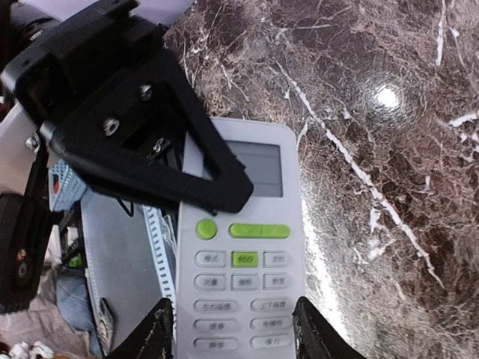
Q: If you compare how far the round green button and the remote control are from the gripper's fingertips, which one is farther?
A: The round green button
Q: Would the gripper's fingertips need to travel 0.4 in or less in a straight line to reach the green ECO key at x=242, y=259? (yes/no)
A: No
